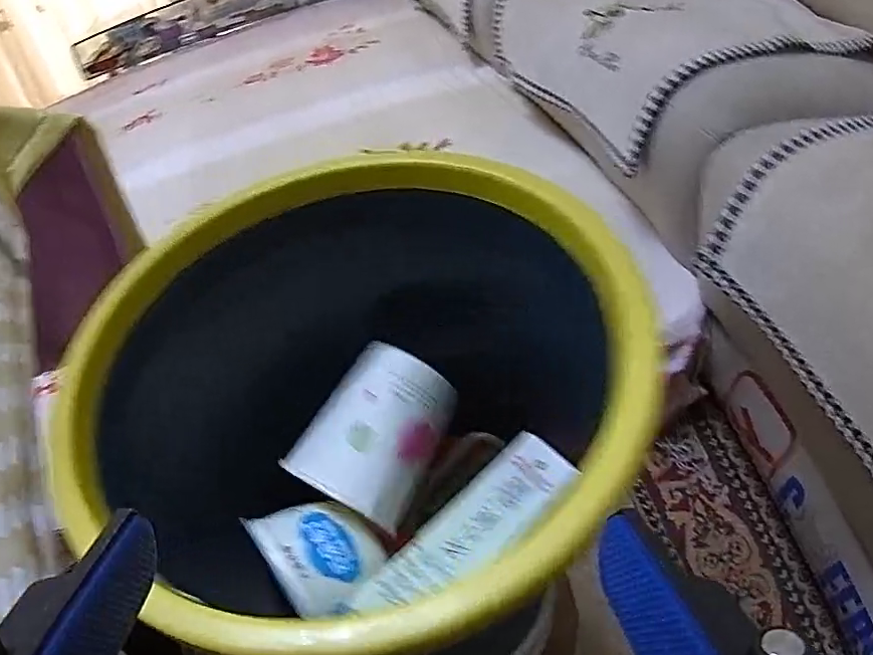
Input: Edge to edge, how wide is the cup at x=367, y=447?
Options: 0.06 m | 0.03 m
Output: 0.06 m
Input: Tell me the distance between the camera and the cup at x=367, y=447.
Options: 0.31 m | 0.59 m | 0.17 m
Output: 0.31 m
